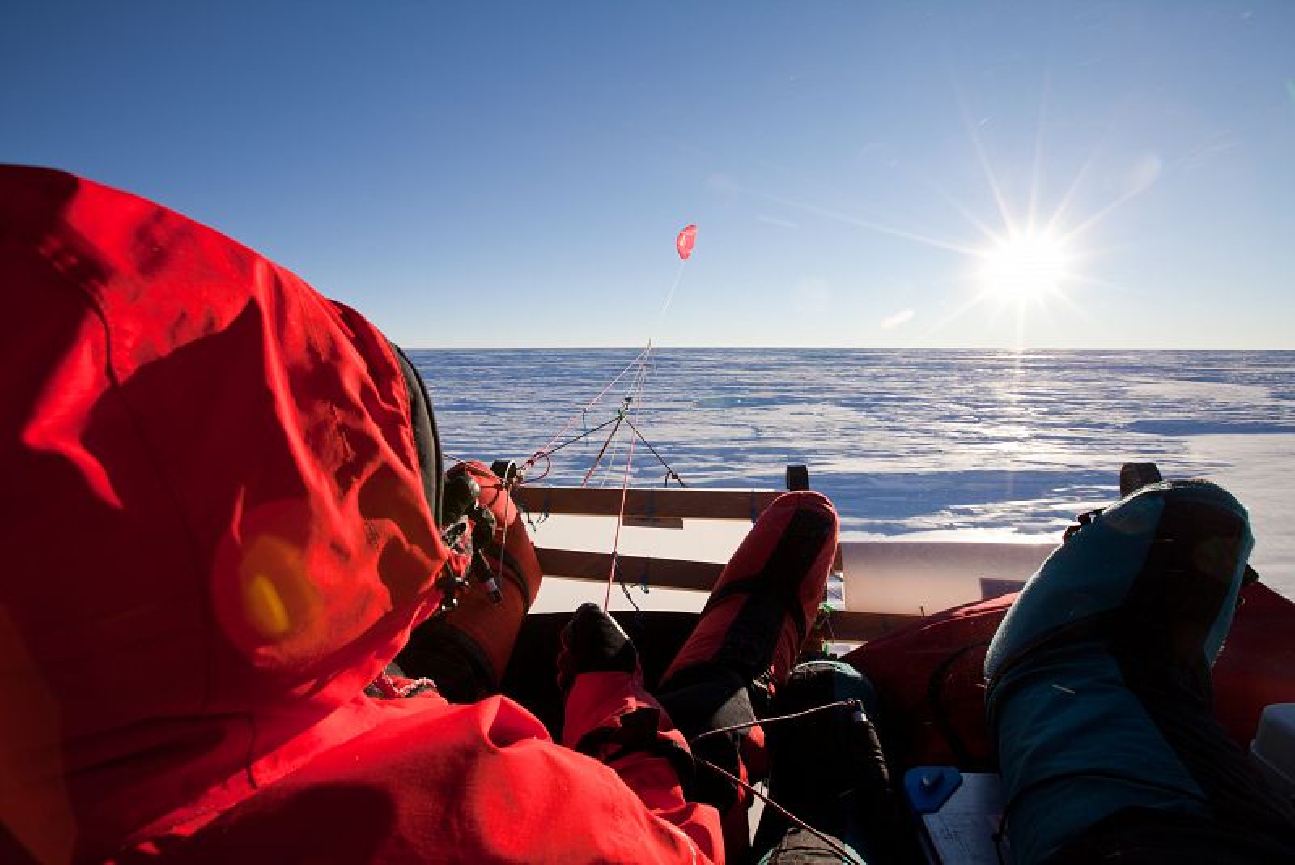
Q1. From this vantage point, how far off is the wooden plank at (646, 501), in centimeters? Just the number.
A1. 169

